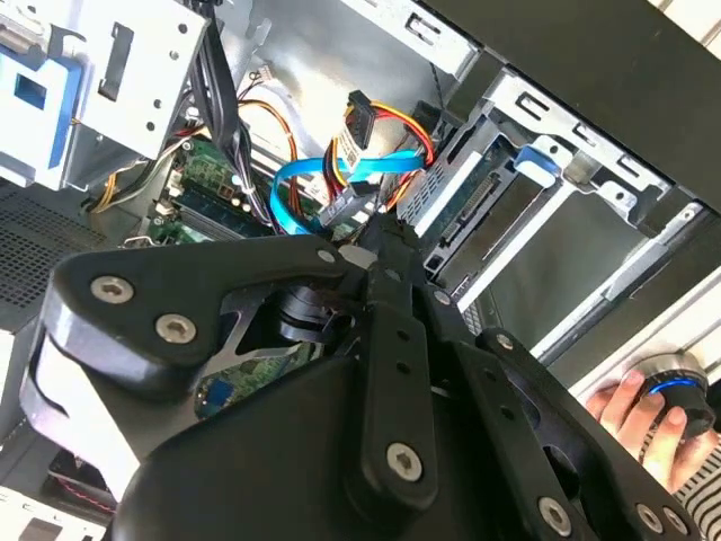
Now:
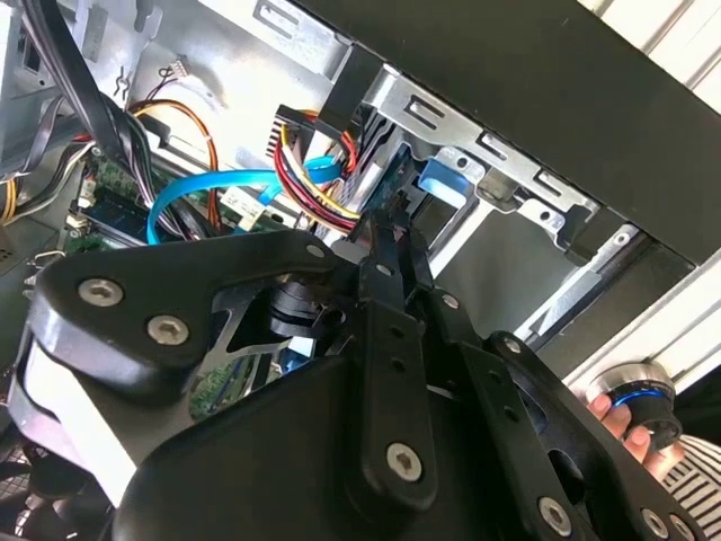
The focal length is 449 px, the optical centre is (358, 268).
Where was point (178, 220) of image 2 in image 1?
[268, 206]
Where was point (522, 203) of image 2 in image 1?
[597, 187]
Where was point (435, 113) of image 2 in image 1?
[541, 107]
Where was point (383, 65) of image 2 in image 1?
[502, 68]
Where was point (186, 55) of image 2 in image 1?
[272, 61]
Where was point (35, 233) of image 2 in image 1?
[122, 221]
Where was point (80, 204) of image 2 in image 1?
[171, 193]
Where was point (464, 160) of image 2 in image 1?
[556, 147]
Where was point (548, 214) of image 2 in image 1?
[622, 195]
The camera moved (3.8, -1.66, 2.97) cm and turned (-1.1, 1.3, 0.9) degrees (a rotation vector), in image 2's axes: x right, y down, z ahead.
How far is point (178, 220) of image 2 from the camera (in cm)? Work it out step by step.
Same point in image 1: (268, 206)
Lens distortion: small
Corrected for the turn = (268, 206) rotated by (1.1, -1.3, -0.9) degrees = (256, 198)
Parallax in x = 256 − 178 = 78 px
Pixels from centre = 256 − 358 = -102 px
Depth = (focal length × move right − pixels from centre × move ahead) ÷ parallax = (449 × 3.8 − (-102) × 2.97) ÷ 78 = (1706.2 − (-302.94)) ÷ 78 = 2009.14 ÷ 78 = 25.8 cm
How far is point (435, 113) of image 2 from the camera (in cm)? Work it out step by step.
Same point in image 1: (541, 107)
Lens distortion: small
Corrected for the turn = (541, 107) rotated by (1.1, -1.3, -0.9) degrees = (528, 96)
Parallax in x = 528 − 435 = 93 px
Pixels from centre = 528 − 358 = 170 px
Depth = (focal length × move right − pixels from centre × move ahead) ÷ parallax = (449 × 3.8 − 170 × 2.97) ÷ 93 = (1706.2 − 504.9) ÷ 93 = 1201.3 ÷ 93 = 12.9 cm
